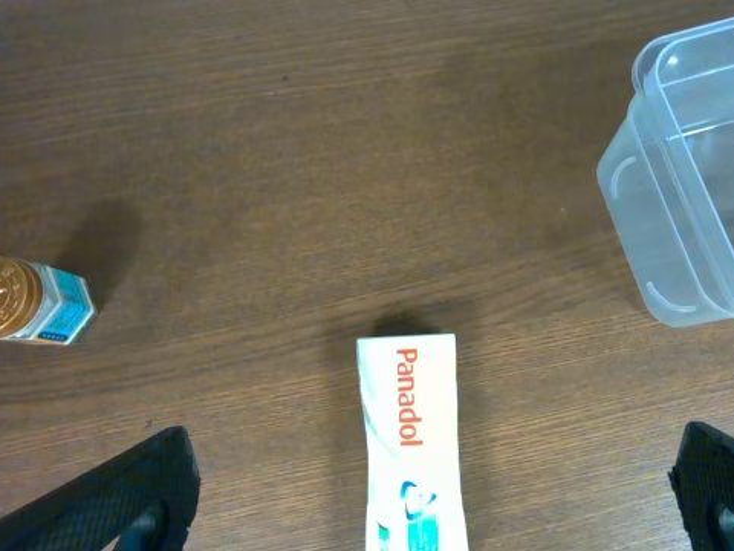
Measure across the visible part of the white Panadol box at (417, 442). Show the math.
Real span ≈ 4.3 cm
Edges: (368, 445), (458, 441)
Span in pixels = √((458 − 368)² + (445 − 441)²) = 90 px
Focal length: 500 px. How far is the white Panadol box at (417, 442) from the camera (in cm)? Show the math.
Distance from the camera = focal length × real span / span in pixels = 500 × 4.3 / 90 = 23.9 cm
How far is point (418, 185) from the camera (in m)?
0.30
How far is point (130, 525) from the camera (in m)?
0.08
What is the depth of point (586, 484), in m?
0.27
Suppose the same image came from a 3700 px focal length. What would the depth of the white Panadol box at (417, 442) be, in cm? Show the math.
Distance from the camera = focal length × real span / span in pixels = 3700 × 4.3 / 90 = 176.8 cm
